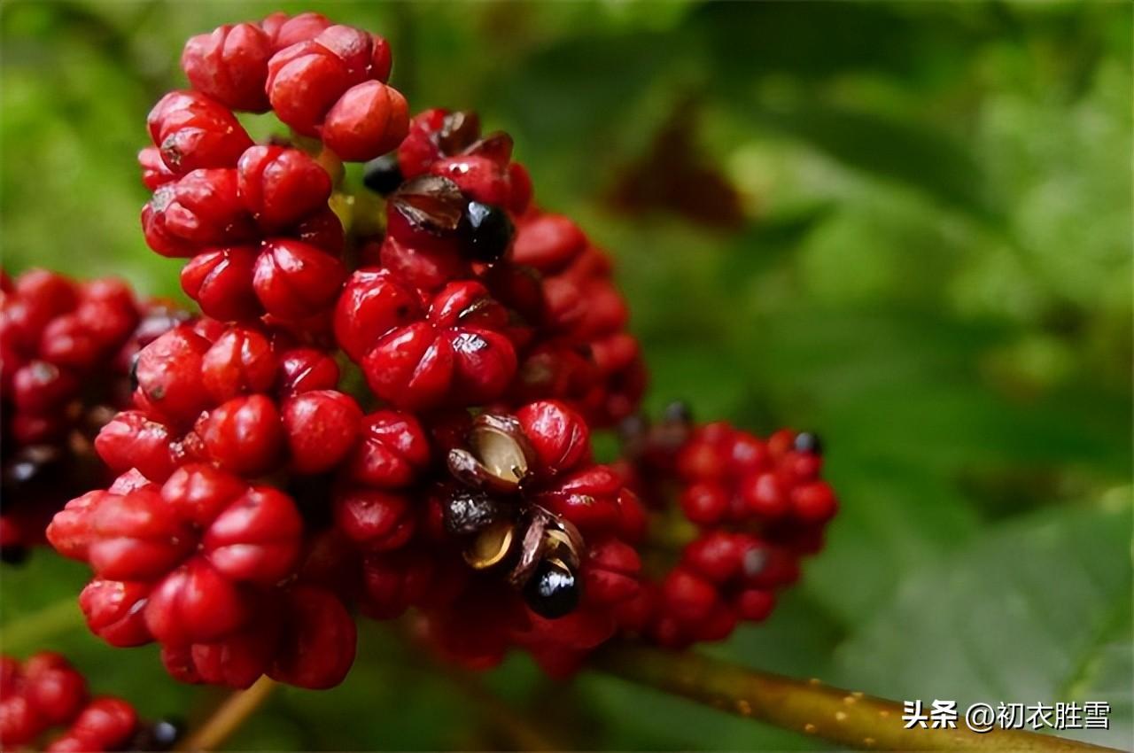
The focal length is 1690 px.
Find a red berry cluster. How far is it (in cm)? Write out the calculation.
Pixel: (416, 405)
Edge pixels: (144, 178), (717, 638)
Apparent span = sqrt((717 - 144)**2 + (638 - 178)**2) = 735 px
Real span ~ 5.2 cm
Depth = focal length * real span / apparent span = 1690 * 5.2 / 735 = 12.0 cm
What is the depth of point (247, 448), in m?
0.111
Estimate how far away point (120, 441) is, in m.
0.117
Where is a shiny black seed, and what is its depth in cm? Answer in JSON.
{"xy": [470, 511], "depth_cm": 11.4}
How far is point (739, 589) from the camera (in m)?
0.136
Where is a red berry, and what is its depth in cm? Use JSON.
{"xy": [197, 213], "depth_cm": 11.7}
